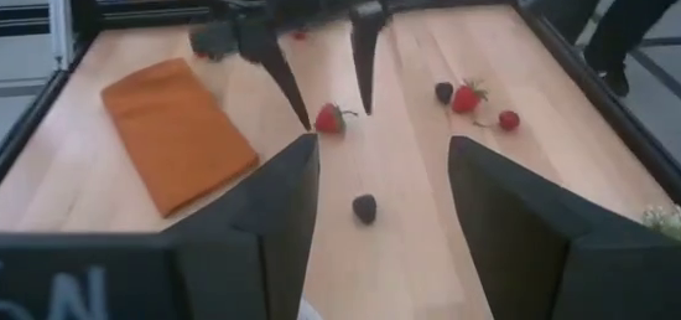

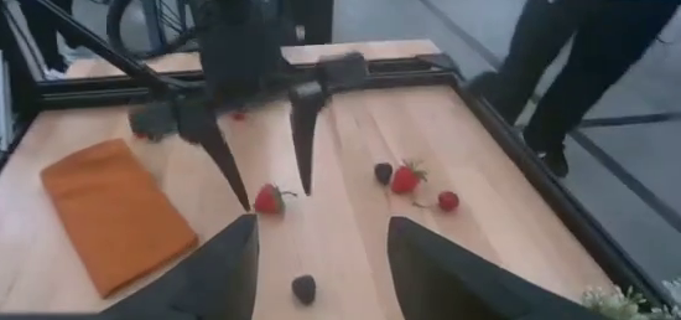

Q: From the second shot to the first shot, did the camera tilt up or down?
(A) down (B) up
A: (A)
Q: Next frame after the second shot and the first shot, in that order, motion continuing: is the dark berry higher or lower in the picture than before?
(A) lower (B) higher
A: (B)
